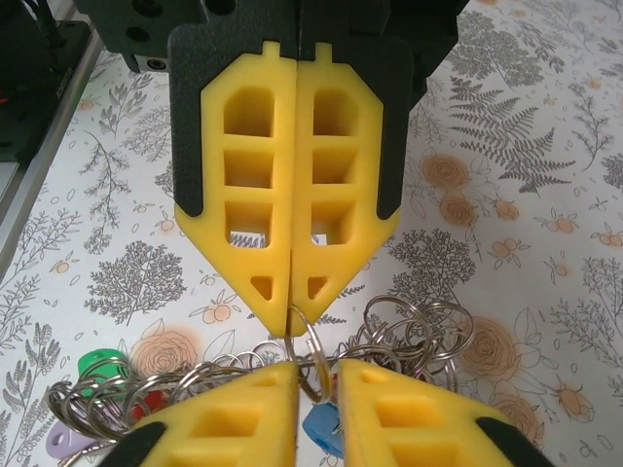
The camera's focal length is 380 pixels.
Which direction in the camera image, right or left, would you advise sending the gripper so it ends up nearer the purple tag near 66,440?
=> left
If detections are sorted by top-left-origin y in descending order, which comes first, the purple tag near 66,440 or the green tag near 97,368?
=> the purple tag
